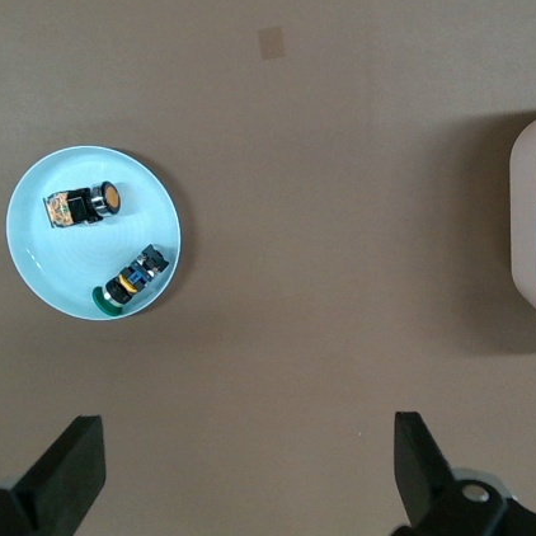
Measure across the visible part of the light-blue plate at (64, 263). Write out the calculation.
Actual size ≈ 18.3 cm
Edge pixels: (93, 146), (93, 319)
Size in pixels = 319 − 146 = 173 px
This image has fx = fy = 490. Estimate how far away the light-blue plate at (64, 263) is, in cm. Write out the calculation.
Distance from the camera = focal length × actual size ÷ size in pixels = 490 × 18.3 ÷ 173 = 51.8 cm
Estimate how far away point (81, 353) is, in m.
0.557
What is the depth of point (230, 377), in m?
0.553
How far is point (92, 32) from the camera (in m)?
0.492
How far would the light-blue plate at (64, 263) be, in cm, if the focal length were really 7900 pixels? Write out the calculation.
Distance from the camera = focal length × actual size ÷ size in pixels = 7900 × 18.3 ÷ 173 = 835.7 cm
